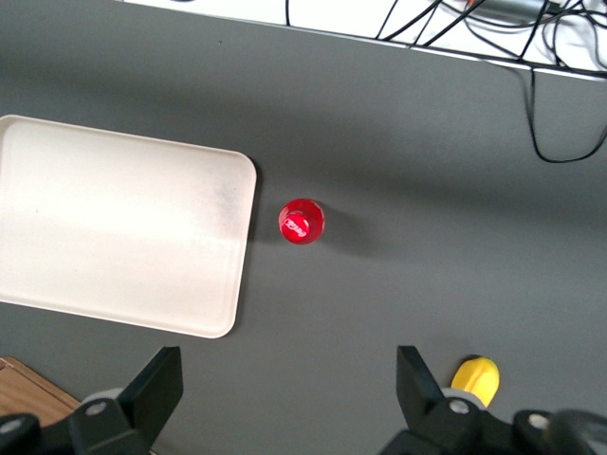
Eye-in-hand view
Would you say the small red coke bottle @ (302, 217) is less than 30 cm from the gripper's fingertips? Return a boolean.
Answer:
True
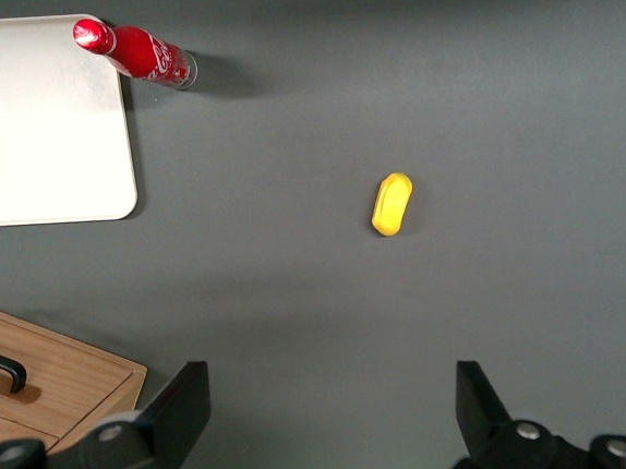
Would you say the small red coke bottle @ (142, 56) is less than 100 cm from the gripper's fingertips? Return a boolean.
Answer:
True
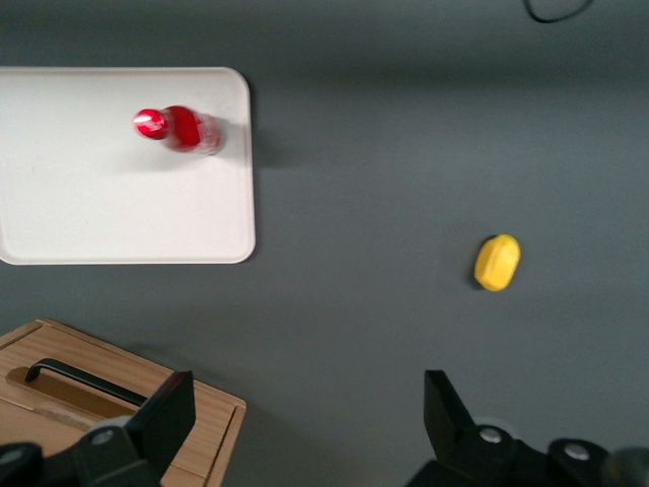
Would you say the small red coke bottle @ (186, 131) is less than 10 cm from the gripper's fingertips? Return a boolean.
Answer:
False
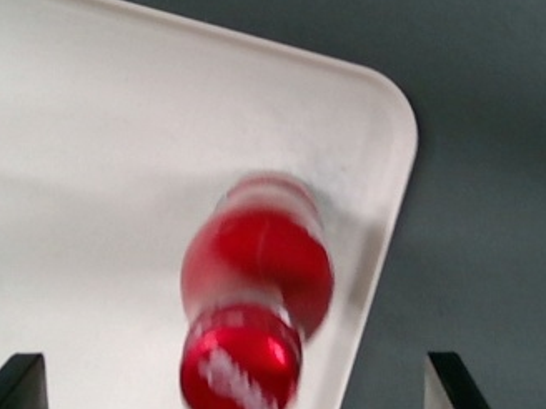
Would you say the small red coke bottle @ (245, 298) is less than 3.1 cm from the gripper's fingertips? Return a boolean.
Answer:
True
